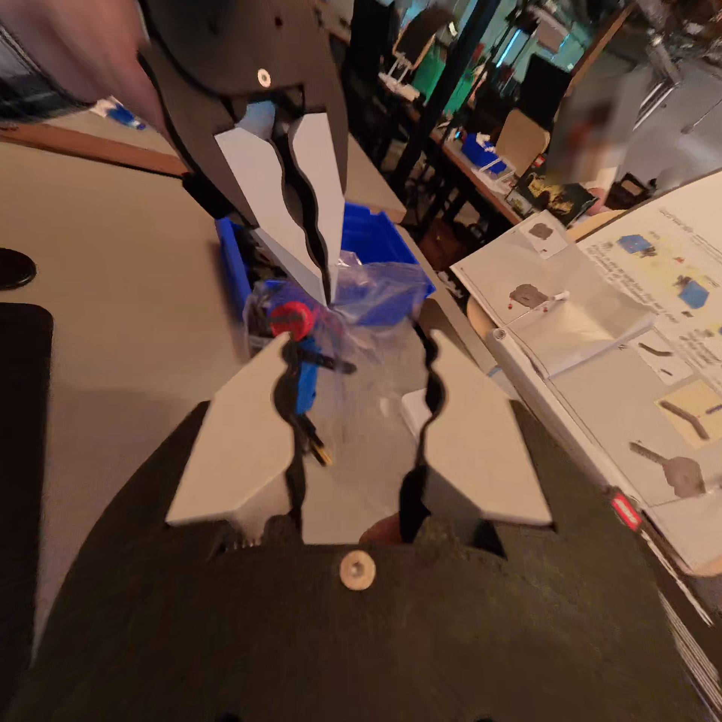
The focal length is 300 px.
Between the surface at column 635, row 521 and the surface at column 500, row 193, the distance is 204.7 centimeters.
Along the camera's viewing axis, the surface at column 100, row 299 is 35.2 centimeters out.
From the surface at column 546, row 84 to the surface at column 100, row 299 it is 208.5 centimeters.
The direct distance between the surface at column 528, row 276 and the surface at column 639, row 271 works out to 11.1 centimeters.
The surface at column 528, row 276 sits 36.6 centimeters from the camera.
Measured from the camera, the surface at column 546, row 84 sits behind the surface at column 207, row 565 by 142.7 centimeters.
